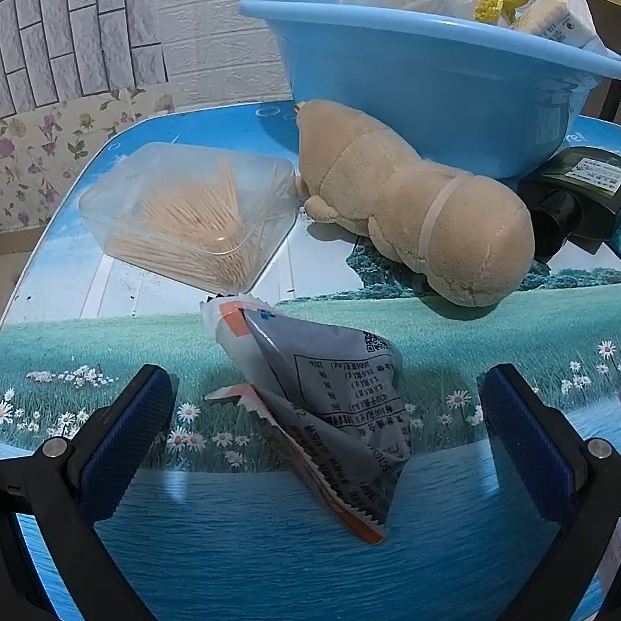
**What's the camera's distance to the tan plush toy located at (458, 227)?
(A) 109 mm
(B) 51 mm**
A

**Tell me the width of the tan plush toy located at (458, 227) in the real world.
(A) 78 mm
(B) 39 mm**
B

